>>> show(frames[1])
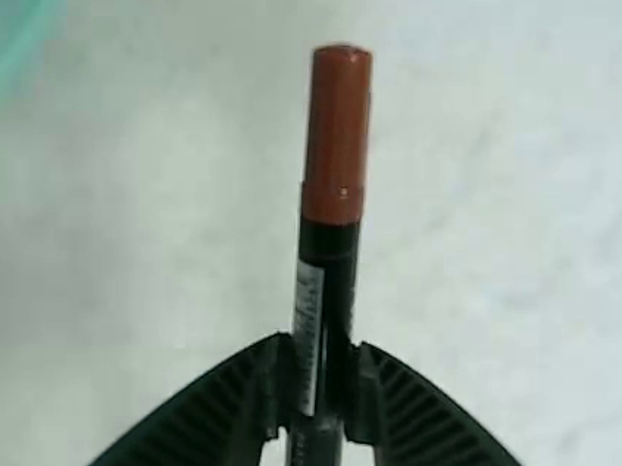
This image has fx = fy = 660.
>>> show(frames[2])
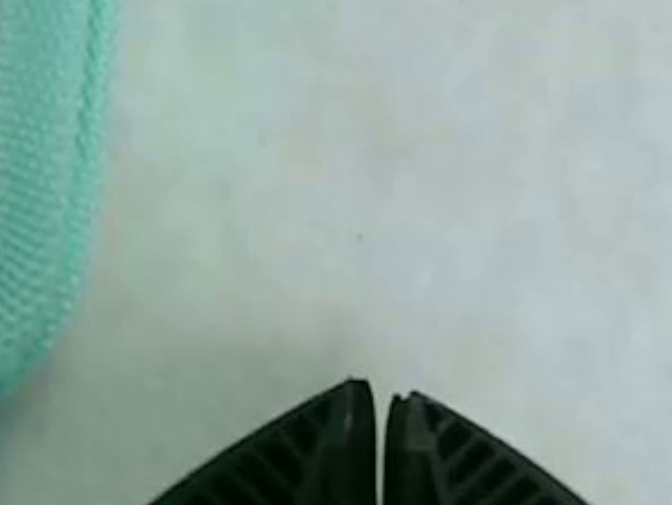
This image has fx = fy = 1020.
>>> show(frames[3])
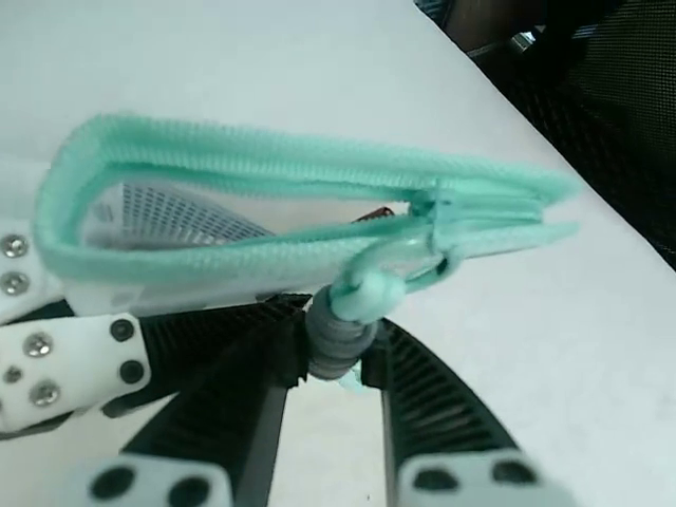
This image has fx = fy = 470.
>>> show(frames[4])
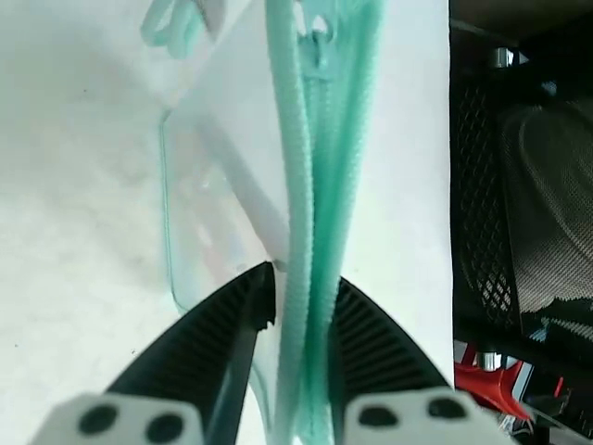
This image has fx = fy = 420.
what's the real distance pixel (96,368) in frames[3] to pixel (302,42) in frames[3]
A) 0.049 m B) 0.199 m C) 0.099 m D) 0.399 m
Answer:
D
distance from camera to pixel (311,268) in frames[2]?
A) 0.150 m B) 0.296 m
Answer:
A
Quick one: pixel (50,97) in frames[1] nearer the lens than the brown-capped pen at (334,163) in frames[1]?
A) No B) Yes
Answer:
A
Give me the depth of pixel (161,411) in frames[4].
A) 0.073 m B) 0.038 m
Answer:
A
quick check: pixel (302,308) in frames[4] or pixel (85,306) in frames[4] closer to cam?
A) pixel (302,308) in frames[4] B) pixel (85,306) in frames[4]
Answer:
A
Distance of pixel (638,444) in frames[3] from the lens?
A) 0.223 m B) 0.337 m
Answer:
B
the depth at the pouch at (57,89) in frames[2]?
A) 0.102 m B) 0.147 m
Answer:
B
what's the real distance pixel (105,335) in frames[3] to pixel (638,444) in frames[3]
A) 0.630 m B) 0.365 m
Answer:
B
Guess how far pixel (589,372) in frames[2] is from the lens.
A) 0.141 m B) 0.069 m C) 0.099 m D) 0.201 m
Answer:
A
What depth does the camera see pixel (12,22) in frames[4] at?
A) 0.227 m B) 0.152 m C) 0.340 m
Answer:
A
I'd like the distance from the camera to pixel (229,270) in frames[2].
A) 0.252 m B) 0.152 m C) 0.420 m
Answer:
B
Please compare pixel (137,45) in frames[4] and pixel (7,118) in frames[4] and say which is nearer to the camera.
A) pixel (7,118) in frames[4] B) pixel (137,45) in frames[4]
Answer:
A
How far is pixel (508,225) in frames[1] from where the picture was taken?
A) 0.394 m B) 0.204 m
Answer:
B
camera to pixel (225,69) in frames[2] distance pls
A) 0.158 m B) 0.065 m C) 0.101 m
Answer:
A
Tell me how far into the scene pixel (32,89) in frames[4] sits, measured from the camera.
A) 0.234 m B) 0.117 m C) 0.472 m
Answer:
A
